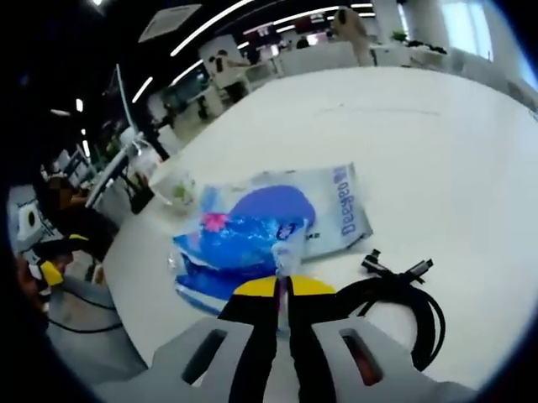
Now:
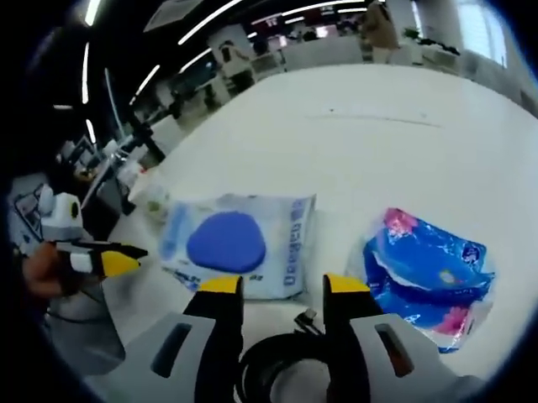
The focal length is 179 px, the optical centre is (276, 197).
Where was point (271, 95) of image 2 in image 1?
[277, 97]
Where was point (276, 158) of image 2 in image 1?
[300, 144]
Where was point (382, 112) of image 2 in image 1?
[385, 105]
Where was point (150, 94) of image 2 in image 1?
[144, 106]
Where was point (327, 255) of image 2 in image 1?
[370, 209]
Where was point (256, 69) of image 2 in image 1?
[250, 78]
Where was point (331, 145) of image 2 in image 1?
[348, 131]
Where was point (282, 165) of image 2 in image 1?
[308, 149]
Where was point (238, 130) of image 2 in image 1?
[252, 127]
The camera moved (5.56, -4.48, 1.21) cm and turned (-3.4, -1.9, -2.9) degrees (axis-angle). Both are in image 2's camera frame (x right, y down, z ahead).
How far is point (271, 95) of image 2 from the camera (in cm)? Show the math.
In image 1: (277, 97)
Lens distortion: too large to triangulate
Depth by eye ≈ 53.7 cm
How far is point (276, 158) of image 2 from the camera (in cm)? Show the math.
In image 1: (300, 144)
Lens distortion: small
With the camera's turn undone = (300, 144) rotated by (3.4, 1.9, 2.9) degrees = (310, 133)
Shift in x = 310 - 276 = 34 px
Pixels from centre = 310 - 276 = 34 px
Depth = (focal length × move right - pixels from centre × move ahead) / shift = (179 × 5.56 - 34 × 1.21) / 34 = (995.24 - 41.14) / 34 = 954.1 / 34 = 28.1 cm
